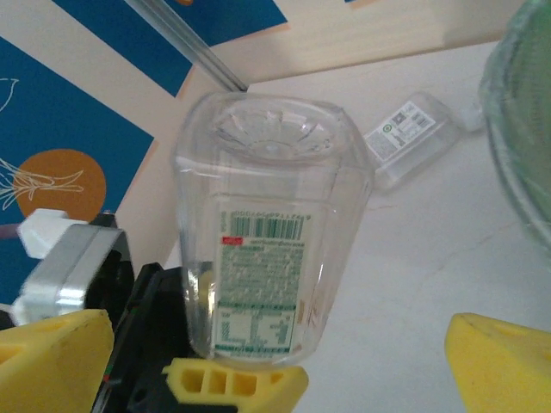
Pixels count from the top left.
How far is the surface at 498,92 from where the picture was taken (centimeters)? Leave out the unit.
16
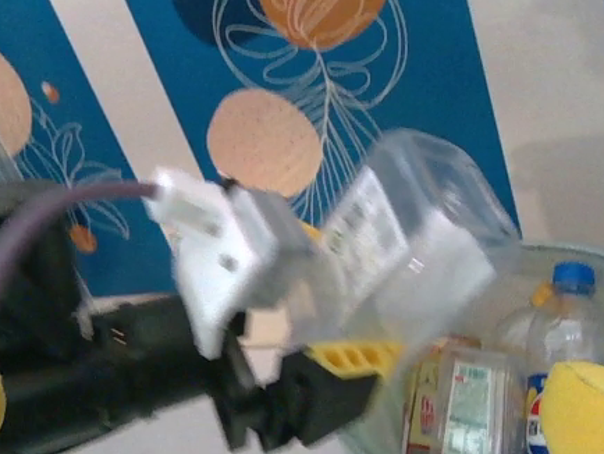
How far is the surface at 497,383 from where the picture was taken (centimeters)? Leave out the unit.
42
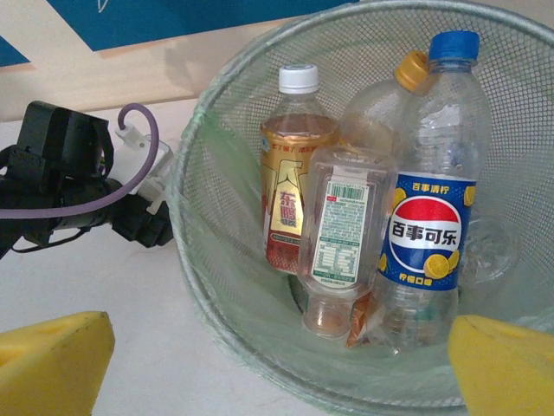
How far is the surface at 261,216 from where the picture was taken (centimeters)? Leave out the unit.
33
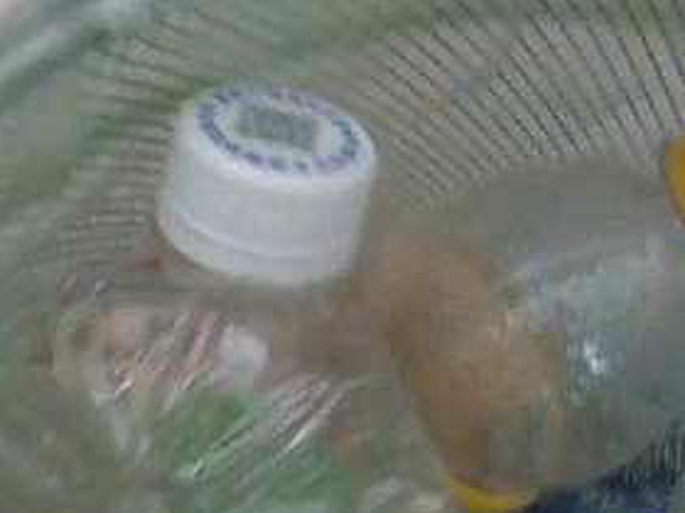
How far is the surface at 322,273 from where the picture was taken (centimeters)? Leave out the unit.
14
